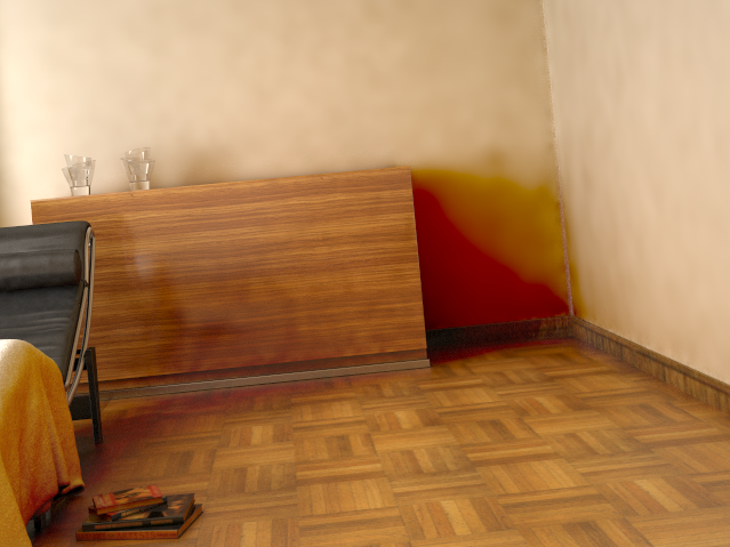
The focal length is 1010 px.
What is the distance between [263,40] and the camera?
15.7ft

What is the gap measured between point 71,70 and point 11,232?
1.22 m

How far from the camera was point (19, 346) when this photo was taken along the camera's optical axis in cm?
277

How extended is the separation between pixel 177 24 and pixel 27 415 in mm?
2576

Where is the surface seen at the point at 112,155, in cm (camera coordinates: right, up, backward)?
(-121, 56, -479)

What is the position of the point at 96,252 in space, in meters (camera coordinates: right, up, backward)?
(-1.17, 0.09, -4.38)

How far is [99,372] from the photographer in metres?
4.43

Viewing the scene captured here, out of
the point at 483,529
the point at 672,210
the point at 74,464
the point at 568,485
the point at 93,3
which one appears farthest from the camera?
the point at 93,3

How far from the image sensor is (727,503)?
2575 millimetres

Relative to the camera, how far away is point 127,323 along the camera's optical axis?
4.43 m

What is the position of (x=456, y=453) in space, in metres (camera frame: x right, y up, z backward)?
(0.28, -0.55, -3.19)

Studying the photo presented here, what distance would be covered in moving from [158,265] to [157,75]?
985mm

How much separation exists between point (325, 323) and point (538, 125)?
57.9 inches

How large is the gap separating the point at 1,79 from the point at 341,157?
5.49ft

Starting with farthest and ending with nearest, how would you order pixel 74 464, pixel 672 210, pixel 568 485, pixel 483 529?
pixel 672 210 → pixel 74 464 → pixel 568 485 → pixel 483 529

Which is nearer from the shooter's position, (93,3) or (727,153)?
(727,153)

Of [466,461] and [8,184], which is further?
[8,184]

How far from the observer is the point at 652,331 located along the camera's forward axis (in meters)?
3.98

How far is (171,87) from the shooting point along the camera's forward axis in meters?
4.78

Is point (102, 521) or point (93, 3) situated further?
point (93, 3)

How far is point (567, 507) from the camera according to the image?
2636mm

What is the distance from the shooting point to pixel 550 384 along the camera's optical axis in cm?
403

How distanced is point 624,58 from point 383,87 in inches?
52.8
